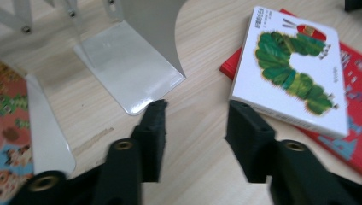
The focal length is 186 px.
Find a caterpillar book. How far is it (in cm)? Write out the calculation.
Pixel: (294, 68)
Edges: (241, 54), (343, 85)
Apparent size = √((343 − 241)² + (85 − 54)²) = 107 px
True size ≈ 12.8 cm
Depth = focal length × true size / apparent size = 186 × 12.8 / 107 = 22.3 cm
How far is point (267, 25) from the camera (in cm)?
26.5
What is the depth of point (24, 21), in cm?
20.0
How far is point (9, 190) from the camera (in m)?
0.152
